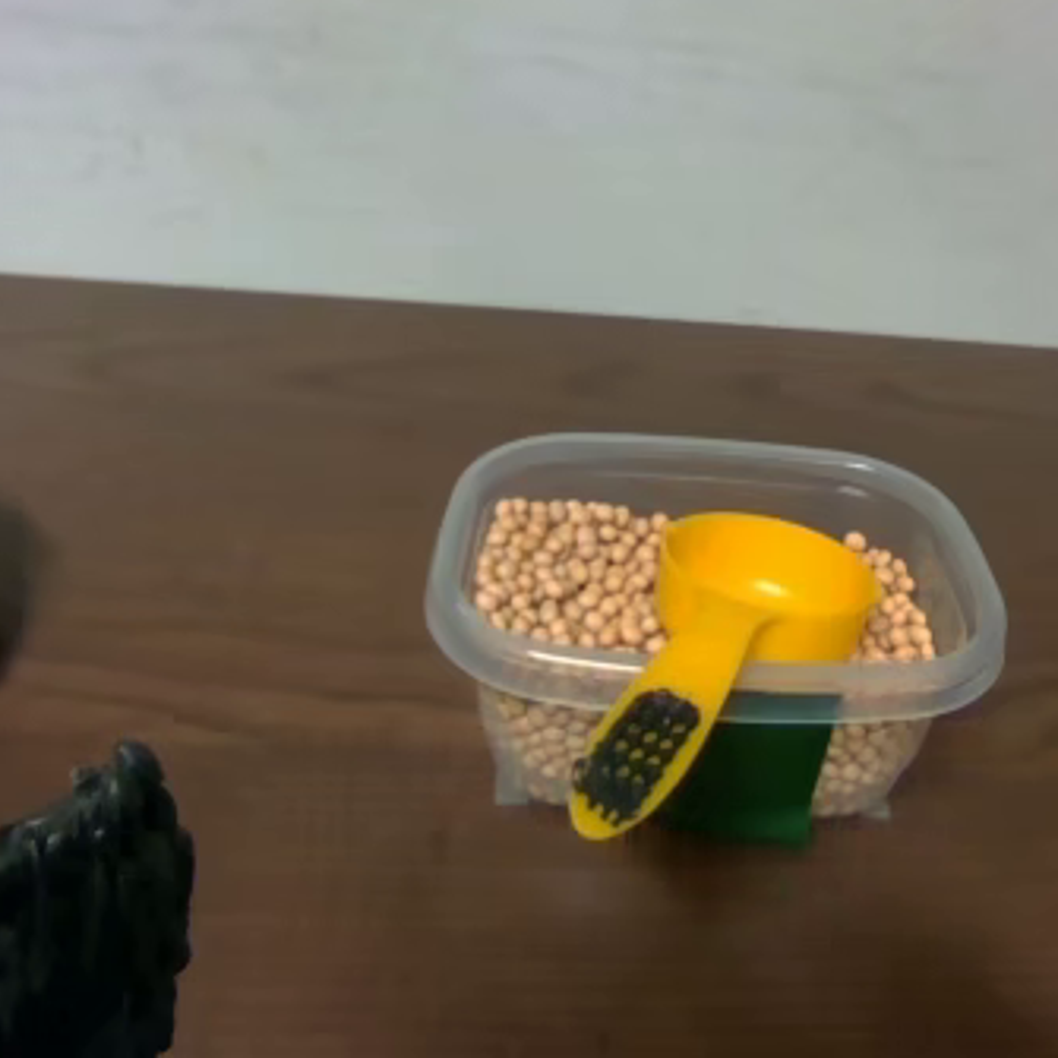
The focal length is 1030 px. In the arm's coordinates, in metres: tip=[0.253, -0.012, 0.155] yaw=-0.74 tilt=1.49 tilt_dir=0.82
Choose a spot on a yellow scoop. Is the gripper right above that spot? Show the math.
Yellow scoop: pixel (775, 579)
Going straight down, the gripper lands: below the image
Error right in the image ≈ 0.039 m
Error up in the image ≈ 0.193 m
Image right, in the arm's axes = (cos(yaw), sin(yaw)) = (cos(-0.74), sin(-0.74)) = (0.738, -0.674)
Image up, in the arm's axes = (-sin(yaw), cos(yaw)) = (0.674, 0.738)
Move = error right * image right + error up * image up = 0.039 * (0.738, -0.674) + 0.193 * (0.674, 0.738) = (0.159, 0.116) m
New position = tip + move = (0.253, -0.012) + (0.159, 0.116) = (0.412, 0.104) m
Length of the move = sqrt(0.159^2 + 0.116^2) = 0.197 m
Lined up (within 0.02 m)? 0.197 >= 0.02, so no
